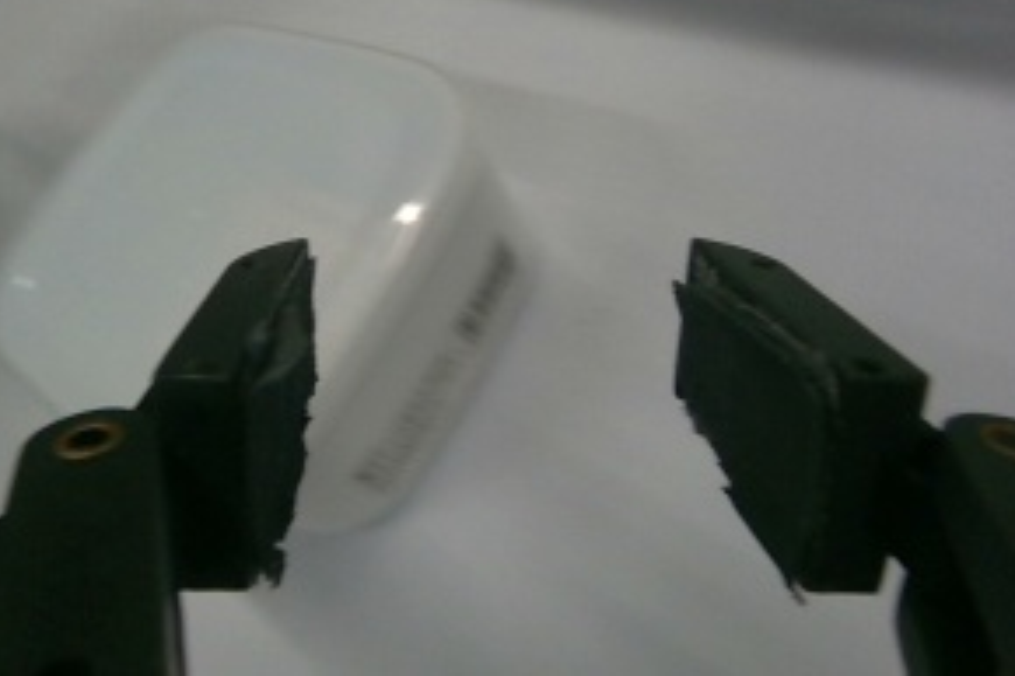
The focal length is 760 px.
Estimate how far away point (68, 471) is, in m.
0.067
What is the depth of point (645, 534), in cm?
17.1
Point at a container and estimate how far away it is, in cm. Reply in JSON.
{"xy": [232, 204], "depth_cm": 18.6}
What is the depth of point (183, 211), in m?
0.193
